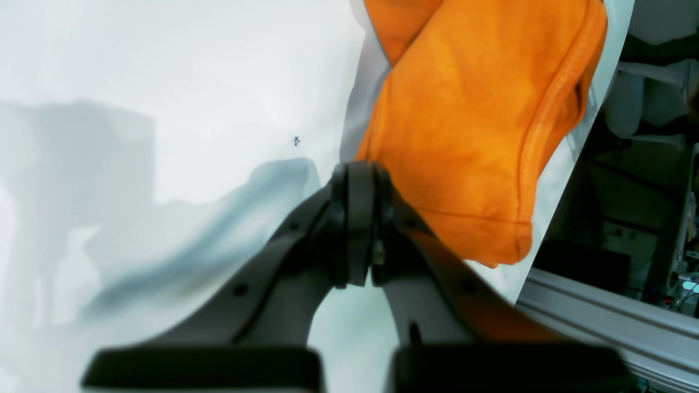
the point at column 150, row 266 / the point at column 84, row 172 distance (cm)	4.6
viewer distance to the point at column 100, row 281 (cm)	12.2
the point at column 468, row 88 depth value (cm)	14.6
